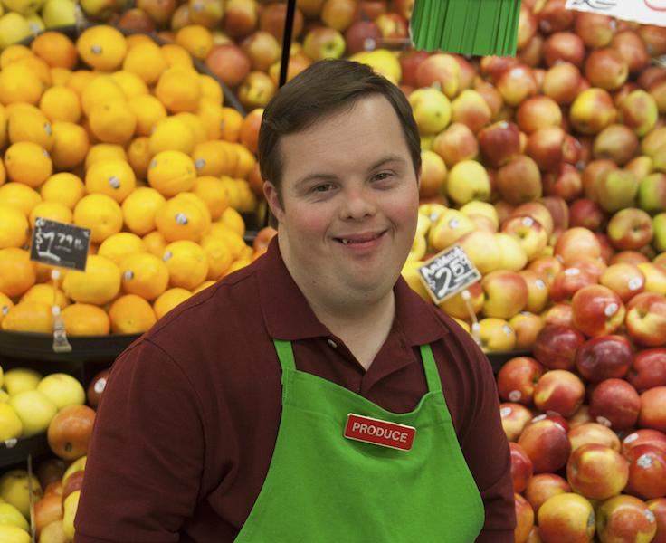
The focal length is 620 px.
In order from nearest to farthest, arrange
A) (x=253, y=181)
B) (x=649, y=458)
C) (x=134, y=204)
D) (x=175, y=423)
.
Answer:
1. (x=175, y=423)
2. (x=649, y=458)
3. (x=134, y=204)
4. (x=253, y=181)

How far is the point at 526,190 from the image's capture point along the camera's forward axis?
10.1ft

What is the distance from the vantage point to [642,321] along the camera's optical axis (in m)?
2.39

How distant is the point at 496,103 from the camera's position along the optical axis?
127 inches

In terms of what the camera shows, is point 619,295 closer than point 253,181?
Yes

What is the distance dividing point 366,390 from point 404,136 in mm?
558

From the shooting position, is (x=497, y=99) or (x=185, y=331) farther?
(x=497, y=99)

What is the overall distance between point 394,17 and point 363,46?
22cm

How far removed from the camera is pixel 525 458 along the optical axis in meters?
2.06

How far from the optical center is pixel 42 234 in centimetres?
209

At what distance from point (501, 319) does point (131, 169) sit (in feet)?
5.44

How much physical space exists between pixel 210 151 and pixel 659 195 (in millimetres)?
2192

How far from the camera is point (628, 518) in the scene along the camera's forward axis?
194 centimetres

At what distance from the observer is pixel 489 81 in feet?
11.0

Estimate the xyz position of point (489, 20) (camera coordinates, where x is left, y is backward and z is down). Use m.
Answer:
(-0.53, -2.10, -0.85)

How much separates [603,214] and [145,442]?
2742 millimetres

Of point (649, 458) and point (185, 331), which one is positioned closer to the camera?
point (185, 331)

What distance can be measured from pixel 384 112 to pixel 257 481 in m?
0.80

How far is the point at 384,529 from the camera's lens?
4.23ft

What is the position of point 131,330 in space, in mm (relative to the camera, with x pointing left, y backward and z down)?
(704, -2170, 207)

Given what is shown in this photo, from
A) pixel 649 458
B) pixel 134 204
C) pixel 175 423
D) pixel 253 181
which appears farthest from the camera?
pixel 253 181

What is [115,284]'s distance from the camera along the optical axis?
219 cm

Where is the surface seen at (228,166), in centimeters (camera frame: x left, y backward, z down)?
(49, -290, -49)
